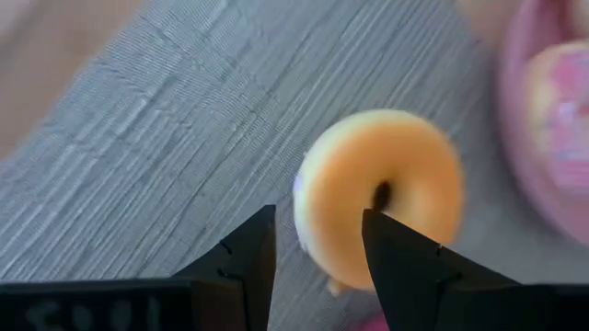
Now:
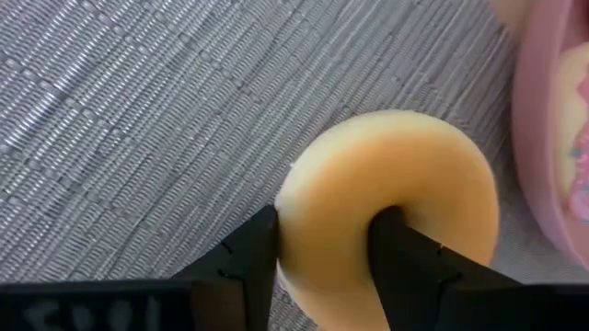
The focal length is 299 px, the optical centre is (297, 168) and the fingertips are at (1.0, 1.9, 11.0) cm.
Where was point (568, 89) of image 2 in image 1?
[538, 78]
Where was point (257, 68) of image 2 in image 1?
[280, 78]
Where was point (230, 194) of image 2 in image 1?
[262, 170]
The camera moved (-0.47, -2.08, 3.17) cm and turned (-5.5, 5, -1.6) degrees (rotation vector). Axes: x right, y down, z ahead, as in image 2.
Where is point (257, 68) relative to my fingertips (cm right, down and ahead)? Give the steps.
Same point in image 1: (280, 78)
Lens distortion: small
Without the rotation = (280, 78) rotated by (5.5, -5, 1.6) degrees = (256, 44)
Disparity in y = 44 - 68 = -24 px
Pixels from centre = 44 - 168 = -124 px
Depth = (focal length × move down - pixels from centre × move ahead) / disparity = (299 × (-2.08) - (-124) × 3.17) / (-24) = (-621.92 - (-393.08)) / (-24) = -228.84 / (-24) = 9.5 cm
Right of the camera = (x - centre x) × depth / focal length = (257 - 297) × 9.5 / 299 = -1.3 cm
Down from the camera = (y - centre y) × depth / focal length = (68 - 168) × 9.5 / 299 = -3.2 cm
From the fingertips = (right, down, depth) - fingertips = (-1.3, -3.2, 9.5) - (1.0, 1.9, 11.0) = (-2.3, -5.1, -1.5) cm
Would closing now pinch that exact spot? no
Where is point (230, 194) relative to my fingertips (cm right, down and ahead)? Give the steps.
Same point in image 1: (262, 170)
Lens distortion: small
Without the rotation = (262, 170) rotated by (5.5, -5, 1.6) degrees = (235, 140)
Disparity in y = 140 - 194 = -54 px
Pixels from centre = 140 - 168 = -28 px
Depth = (focal length × move down - pixels from centre × move ahead) / disparity = (299 × (-2.08) - (-28) × 3.17) / (-54) = (-621.92 - (-88.76)) / (-54) = -533.16 / (-54) = 9.9 cm
Right of the camera = (x - centre x) × depth / focal length = (230 - 297) × 9.9 / 299 = -2.2 cm
Down from the camera = (y - centre y) × depth / focal length = (194 - 168) × 9.9 / 299 = 0.9 cm
From the fingertips = (right, down, depth) - fingertips = (-2.2, 0.9, 9.9) - (1.0, 1.9, 11.0) = (-3.2, -1.0, -1.1) cm
Would closing now pinch that exact spot? maybe
